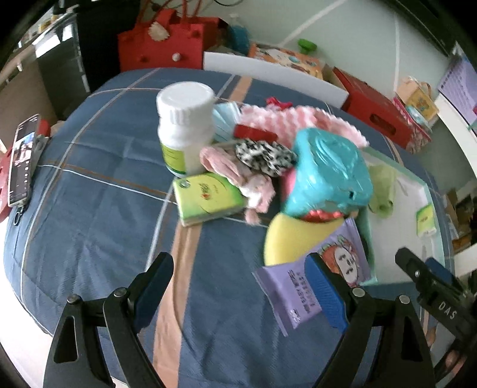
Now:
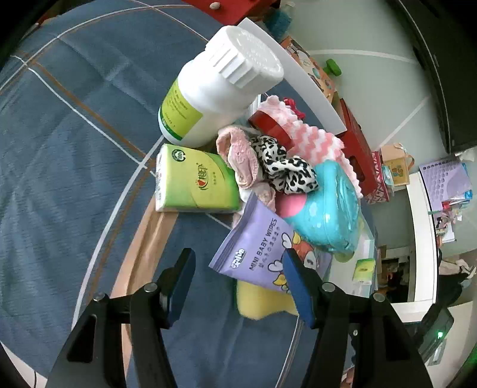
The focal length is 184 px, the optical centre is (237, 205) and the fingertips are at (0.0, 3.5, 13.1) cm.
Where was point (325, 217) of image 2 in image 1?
[309, 177]
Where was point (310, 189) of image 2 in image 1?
[288, 161]
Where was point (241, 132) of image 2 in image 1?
[211, 149]
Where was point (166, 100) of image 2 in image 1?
[163, 153]
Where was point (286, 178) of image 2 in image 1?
[267, 163]
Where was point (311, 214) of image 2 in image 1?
[299, 181]
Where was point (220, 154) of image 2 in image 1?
[211, 170]
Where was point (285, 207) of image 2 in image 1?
[287, 186]
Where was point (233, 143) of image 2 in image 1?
[209, 159]
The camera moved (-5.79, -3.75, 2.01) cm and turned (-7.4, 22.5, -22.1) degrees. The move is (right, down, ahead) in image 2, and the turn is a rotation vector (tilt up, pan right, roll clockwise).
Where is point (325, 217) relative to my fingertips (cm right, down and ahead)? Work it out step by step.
Same point in image 1: (309, 177)
Lens distortion: small
With the camera's turn undone = (309, 177) rotated by (7.4, -22.5, 22.1) degrees = (245, 170)
Shift in x = 245 - 325 = -80 px
Pixels from centre = 245 - 237 = 8 px
Depth = (focal length × move right - pixels from centre × move ahead) / shift = (184 × (-5.79) - 8 × 2.01) / (-80) = (-1065.36 - 16.08) / (-80) = -1081.44 / (-80) = 13.5 cm
Right of the camera ≈ 7.0 cm
Down from the camera ≈ 1.0 cm
Offset = (right, down, depth) - fingertips = (7.0, 1.0, 13.5) - (0.0, 3.5, 13.1) = (7.0, -2.5, 0.4) cm
Between the fingers? no
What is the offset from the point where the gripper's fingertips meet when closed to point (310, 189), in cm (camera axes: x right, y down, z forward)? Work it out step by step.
Same point in image 1: (288, 161)
Lens distortion: small
With the camera's turn undone = (288, 161) rotated by (7.4, -22.5, 22.1) degrees = (234, 147)
Shift in x = 234 - 310 = -76 px
Pixels from centre = 234 - 237 = -3 px
Depth = (focal length × move right - pixels from centre × move ahead) / shift = (184 × (-5.79) - (-3) × 2.01) / (-76) = (-1065.36 - (-6.03)) / (-76) = -1059.33 / (-76) = 13.9 cm
Right of the camera ≈ 5.8 cm
Down from the camera ≈ -1.3 cm
Offset = (right, down, depth) - fingertips = (5.8, -1.3, 13.9) - (0.0, 3.5, 13.1) = (5.8, -4.8, 0.8) cm
Between the fingers? no
